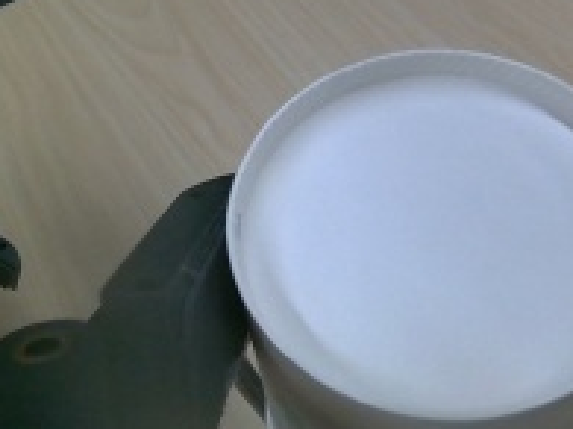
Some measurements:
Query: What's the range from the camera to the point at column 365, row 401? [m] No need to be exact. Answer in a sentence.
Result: In camera coordinates, the point at column 365, row 401 has a depth of 0.07m.
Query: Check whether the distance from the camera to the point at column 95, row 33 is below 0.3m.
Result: No
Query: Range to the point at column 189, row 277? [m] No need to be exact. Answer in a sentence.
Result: The scene depth at the point at column 189, row 277 is 0.08m.
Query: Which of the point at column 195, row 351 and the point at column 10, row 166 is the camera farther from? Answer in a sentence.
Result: Measured from the camera, the farther of the point at column 195, row 351 and the point at column 10, row 166 is the point at column 10, row 166.
